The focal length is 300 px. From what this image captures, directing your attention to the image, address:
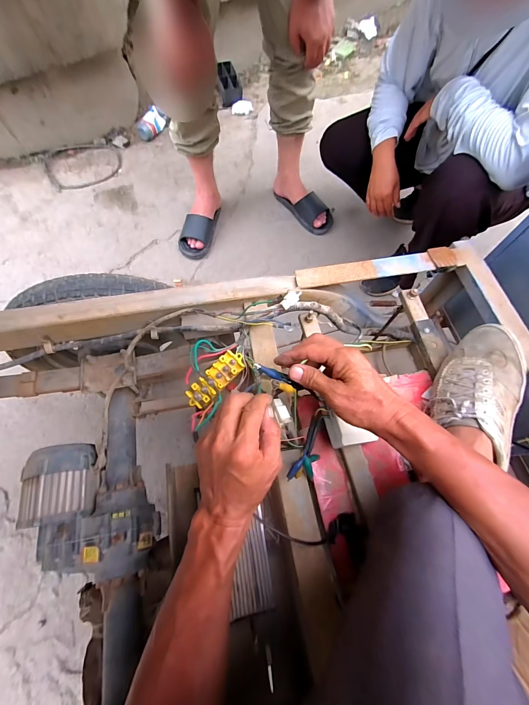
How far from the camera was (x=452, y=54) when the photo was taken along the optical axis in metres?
0.62

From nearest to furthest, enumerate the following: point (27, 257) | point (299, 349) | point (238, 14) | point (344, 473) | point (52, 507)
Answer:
point (299, 349) < point (344, 473) < point (52, 507) < point (27, 257) < point (238, 14)

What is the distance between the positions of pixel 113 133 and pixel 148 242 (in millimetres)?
574

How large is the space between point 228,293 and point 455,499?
399 mm

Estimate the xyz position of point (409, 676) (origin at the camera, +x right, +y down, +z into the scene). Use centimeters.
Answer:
(7.7, 17.2, 16.0)

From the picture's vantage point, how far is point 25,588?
0.74m

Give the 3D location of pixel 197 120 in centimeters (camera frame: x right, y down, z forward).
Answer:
(-18.1, -63.1, 81.8)

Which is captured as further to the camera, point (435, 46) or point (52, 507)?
point (435, 46)

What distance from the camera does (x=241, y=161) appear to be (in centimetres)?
123.7

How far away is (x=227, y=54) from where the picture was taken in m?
1.30

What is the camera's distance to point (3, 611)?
0.74 metres

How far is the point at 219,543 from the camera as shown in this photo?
0.31 m

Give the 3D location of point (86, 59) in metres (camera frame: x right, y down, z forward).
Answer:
(-0.597, -0.986, 1.011)

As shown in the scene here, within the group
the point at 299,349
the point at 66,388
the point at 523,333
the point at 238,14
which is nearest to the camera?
the point at 299,349

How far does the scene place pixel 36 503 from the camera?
1.770ft

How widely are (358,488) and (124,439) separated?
0.46 metres

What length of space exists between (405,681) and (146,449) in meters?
0.84

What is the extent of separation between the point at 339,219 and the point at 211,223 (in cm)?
47.2

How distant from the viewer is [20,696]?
67.1cm

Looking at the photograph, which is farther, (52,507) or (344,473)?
(52,507)

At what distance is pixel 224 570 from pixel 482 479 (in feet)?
0.84

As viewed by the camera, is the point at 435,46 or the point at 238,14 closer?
the point at 435,46

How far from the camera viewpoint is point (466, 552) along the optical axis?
0.24 metres
